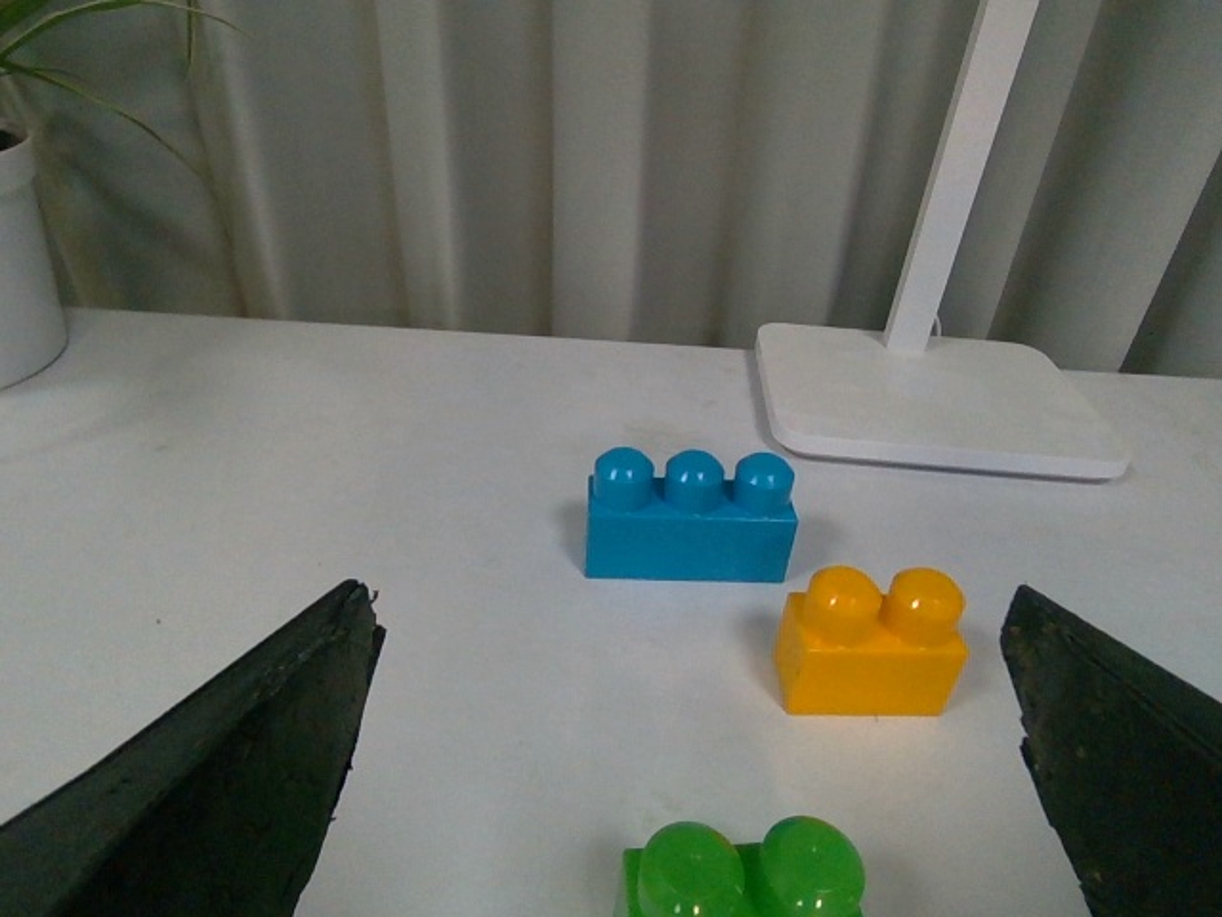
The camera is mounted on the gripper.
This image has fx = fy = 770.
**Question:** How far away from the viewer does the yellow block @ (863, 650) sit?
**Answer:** 0.283 meters

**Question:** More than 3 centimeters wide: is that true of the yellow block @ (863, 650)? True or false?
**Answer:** true

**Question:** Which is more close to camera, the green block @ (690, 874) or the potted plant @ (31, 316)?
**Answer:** the green block

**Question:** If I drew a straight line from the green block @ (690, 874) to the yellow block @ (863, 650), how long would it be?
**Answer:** 0.119 meters

